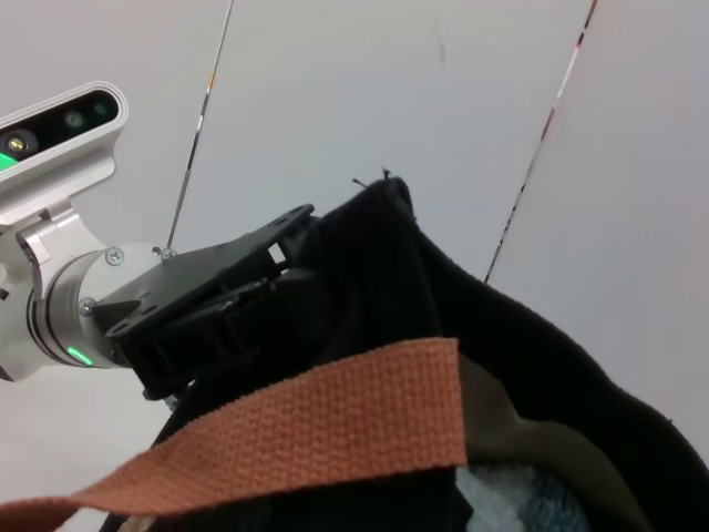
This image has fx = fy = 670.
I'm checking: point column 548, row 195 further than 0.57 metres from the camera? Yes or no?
Yes.

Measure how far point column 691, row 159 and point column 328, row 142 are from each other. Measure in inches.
17.4

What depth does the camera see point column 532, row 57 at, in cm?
77.4

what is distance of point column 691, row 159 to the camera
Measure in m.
0.821

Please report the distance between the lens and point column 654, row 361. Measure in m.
0.903

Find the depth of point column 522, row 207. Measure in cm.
82.7

